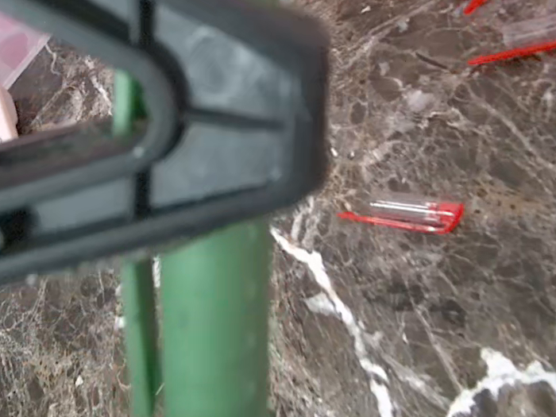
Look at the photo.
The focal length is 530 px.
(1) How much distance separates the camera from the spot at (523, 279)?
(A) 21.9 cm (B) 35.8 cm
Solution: (A)
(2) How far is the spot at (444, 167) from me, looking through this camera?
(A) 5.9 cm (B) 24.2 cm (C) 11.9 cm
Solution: (B)
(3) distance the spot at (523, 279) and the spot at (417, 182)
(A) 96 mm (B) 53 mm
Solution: (B)
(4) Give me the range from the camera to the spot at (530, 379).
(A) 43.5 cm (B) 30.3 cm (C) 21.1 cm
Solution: (C)
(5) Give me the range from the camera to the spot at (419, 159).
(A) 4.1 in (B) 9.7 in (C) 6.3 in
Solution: (B)
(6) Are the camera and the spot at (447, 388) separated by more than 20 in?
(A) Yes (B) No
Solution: (B)
